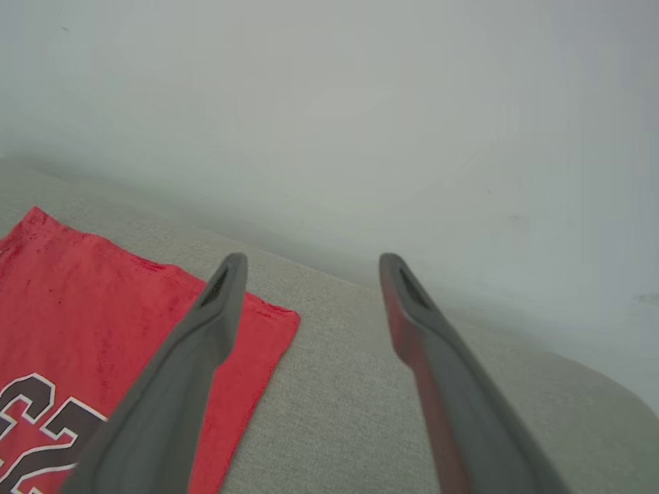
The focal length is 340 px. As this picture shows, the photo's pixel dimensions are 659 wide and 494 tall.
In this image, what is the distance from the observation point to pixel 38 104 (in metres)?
0.54

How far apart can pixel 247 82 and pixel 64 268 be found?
0.973 ft

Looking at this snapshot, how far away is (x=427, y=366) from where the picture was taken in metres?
0.07

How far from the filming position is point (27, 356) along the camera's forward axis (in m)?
0.26

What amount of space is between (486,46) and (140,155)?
519mm

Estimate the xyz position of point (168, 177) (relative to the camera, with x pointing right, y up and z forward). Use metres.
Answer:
(-0.277, 0.121, 0.554)

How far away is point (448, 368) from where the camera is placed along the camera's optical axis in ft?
0.23

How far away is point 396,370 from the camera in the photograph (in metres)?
0.32

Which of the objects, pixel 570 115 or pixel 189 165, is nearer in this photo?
pixel 570 115

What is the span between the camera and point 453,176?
41.2 centimetres

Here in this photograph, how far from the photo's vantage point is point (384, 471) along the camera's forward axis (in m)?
0.26

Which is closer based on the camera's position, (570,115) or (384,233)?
(570,115)

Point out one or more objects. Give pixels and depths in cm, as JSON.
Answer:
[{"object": "garment", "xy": [43, 301], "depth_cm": 29.5}, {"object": "pale wall", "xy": [353, 103], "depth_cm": 38.9}]

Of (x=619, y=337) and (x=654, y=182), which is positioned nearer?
(x=654, y=182)

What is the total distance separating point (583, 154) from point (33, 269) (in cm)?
57.9

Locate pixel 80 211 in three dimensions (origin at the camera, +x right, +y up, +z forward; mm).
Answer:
(-308, 44, 389)

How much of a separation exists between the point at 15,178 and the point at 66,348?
0.30m

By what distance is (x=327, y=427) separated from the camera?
27.3cm
